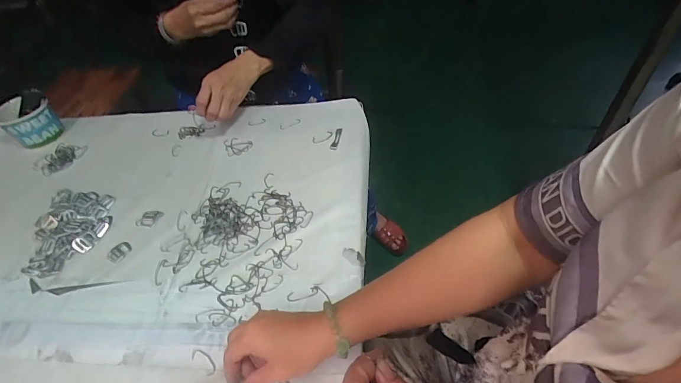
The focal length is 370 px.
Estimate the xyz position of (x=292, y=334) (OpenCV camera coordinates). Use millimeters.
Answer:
(-45, 136, 350)

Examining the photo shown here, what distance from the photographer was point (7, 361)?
0.442m

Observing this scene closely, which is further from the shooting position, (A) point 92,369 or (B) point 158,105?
(B) point 158,105

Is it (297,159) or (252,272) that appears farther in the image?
(297,159)

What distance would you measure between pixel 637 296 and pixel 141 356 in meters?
0.484

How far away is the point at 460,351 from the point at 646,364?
11.08 inches

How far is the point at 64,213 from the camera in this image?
1.937 ft

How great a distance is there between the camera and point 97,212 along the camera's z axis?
23.25 inches

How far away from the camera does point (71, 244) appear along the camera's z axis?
54.8cm

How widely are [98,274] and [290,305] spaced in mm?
283

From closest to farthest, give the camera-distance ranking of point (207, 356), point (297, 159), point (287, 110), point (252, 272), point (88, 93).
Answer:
point (207, 356) < point (252, 272) < point (297, 159) < point (287, 110) < point (88, 93)

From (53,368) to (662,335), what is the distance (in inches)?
22.75

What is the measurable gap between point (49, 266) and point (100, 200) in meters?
0.124

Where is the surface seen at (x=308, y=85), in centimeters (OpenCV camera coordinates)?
(-8.3, -27.8, 97.2)

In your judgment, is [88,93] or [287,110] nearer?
[287,110]

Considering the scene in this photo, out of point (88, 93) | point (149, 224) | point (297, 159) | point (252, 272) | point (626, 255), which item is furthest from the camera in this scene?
point (88, 93)

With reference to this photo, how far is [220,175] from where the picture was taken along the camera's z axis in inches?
24.72

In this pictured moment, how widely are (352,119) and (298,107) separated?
11.1cm

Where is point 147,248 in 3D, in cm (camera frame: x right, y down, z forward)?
(-28.3, 8.4, 54.1)

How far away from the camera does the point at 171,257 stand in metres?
0.525

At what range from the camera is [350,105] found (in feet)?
2.368

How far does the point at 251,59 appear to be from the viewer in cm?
66.3

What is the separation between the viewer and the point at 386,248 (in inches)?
56.97
